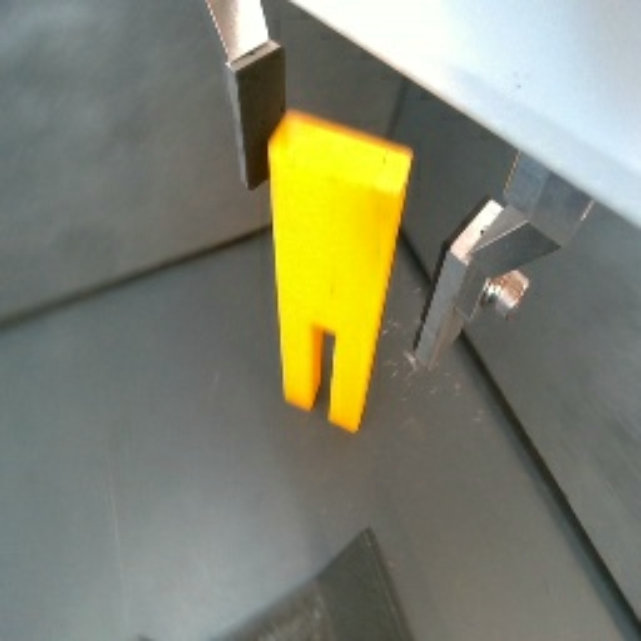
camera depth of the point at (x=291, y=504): 24 cm
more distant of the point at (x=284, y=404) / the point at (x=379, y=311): the point at (x=284, y=404)
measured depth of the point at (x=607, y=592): 22 cm
